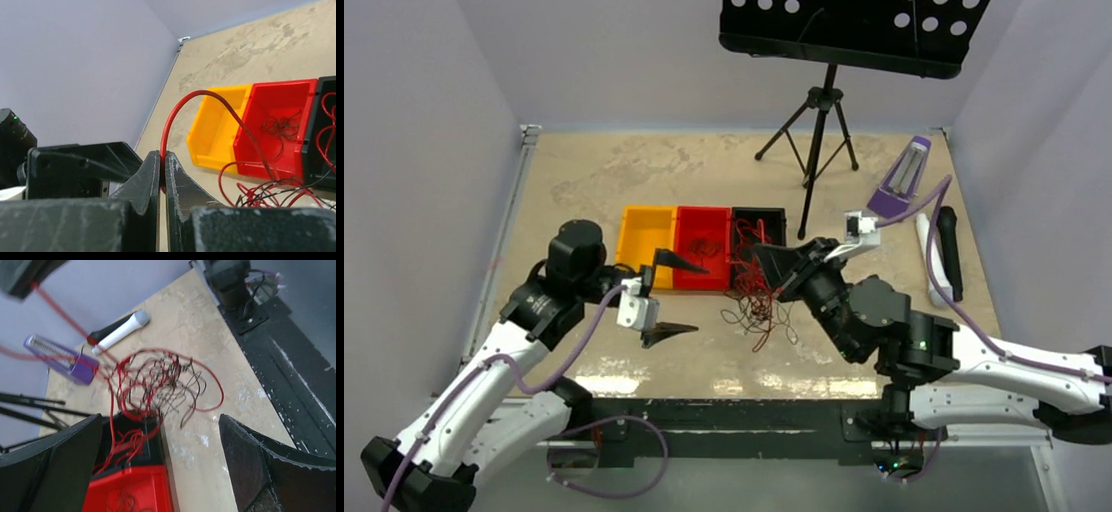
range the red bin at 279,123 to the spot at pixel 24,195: 46.1cm.
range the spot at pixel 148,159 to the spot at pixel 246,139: 39.3cm.
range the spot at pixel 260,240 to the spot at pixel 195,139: 54.2cm.
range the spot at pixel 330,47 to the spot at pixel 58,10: 69.1cm.
